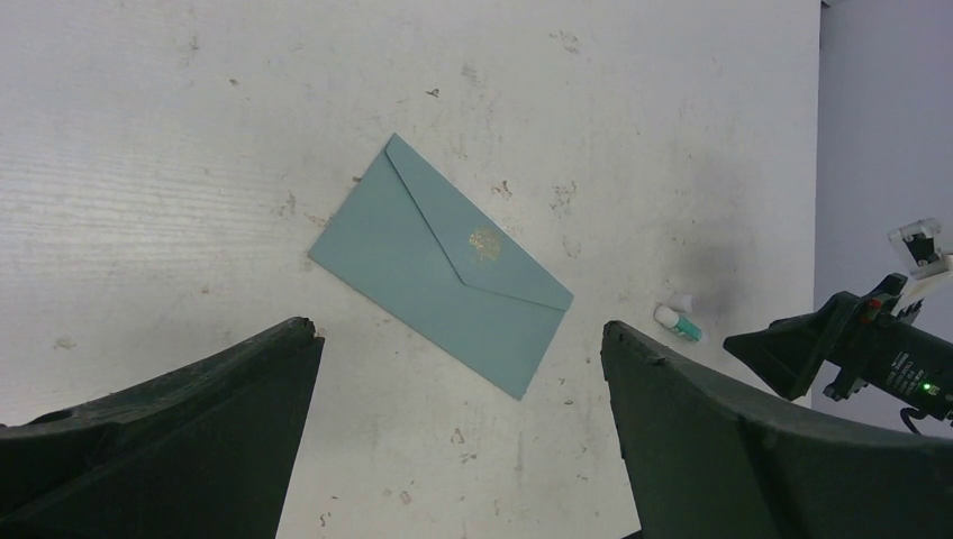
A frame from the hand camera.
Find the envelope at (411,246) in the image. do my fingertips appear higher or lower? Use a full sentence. In the image, the fingertips appear lower than the envelope at (411,246).
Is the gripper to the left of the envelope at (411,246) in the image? No
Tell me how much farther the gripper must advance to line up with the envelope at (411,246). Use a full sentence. Depth-wise, along the approach, the envelope at (411,246) lies in front of the fingers by 16.7 cm.
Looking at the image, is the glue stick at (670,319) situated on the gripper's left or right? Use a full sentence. The lateral correction needed for the glue stick at (670,319) is to the right.
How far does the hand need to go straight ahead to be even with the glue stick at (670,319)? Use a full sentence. Along where the gripper points, the separation between its tips and the glue stick at (670,319) is 21.5 cm.
